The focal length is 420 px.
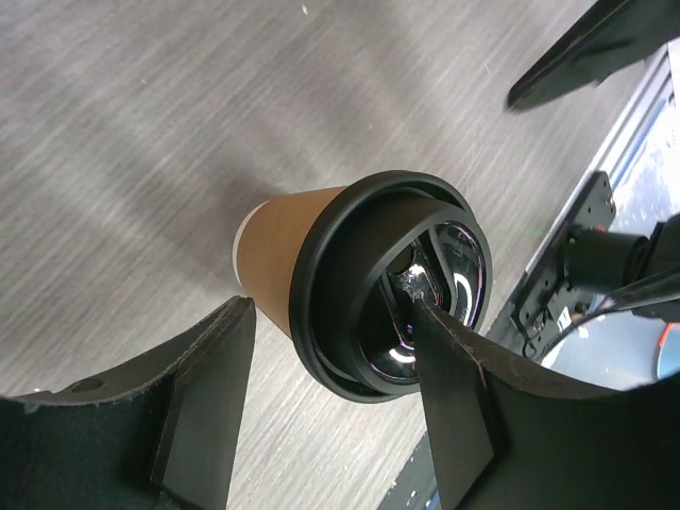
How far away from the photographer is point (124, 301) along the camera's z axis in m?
0.189

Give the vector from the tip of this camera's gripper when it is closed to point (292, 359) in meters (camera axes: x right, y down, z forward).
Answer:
(-0.025, 0.043, 0.099)

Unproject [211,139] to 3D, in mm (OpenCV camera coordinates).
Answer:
(-62, -57, 201)

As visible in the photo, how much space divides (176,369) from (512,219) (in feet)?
1.115

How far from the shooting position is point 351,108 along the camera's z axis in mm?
246

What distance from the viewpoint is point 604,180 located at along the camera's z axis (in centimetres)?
44.2

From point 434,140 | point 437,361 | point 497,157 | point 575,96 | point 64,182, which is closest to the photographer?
point 437,361

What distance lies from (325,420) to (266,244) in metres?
0.148

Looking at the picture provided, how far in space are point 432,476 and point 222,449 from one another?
302 mm

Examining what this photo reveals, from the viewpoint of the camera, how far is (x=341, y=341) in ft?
0.432

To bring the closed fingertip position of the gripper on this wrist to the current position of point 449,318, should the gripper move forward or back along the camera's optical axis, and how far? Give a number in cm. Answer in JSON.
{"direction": "back", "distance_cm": 2.8}

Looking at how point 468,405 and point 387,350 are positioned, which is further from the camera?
point 387,350

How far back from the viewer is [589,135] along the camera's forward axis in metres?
0.425

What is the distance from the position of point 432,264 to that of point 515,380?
0.243 ft

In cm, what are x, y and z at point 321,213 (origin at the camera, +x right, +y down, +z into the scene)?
(-0.6, -1.5, 13.8)

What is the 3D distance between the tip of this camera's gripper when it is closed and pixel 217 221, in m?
0.091

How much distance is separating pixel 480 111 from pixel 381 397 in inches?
9.82

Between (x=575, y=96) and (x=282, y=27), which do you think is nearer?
(x=282, y=27)

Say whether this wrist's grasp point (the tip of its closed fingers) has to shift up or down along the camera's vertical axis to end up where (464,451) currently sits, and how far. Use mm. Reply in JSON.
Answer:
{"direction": "down", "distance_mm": 23}

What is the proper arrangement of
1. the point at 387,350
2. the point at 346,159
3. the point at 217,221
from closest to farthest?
the point at 387,350 < the point at 217,221 < the point at 346,159

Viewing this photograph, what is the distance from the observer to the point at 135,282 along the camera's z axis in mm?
190

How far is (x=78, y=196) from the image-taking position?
0.172 metres

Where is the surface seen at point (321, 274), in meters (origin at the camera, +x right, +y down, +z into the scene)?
(-0.006, 0.006, 0.135)

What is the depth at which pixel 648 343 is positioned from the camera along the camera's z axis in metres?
0.637

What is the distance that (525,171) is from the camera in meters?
0.365

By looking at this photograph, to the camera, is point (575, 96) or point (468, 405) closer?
point (468, 405)

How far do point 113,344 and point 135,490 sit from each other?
0.140 meters
